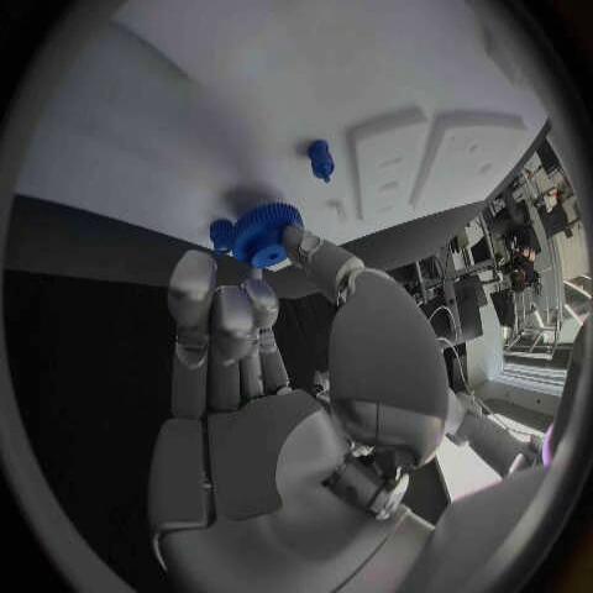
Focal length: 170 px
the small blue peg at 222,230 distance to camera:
13 cm
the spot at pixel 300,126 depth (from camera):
7 cm
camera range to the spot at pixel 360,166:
10 cm
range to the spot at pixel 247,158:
9 cm
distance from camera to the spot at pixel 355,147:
8 cm
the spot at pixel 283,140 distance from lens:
8 cm
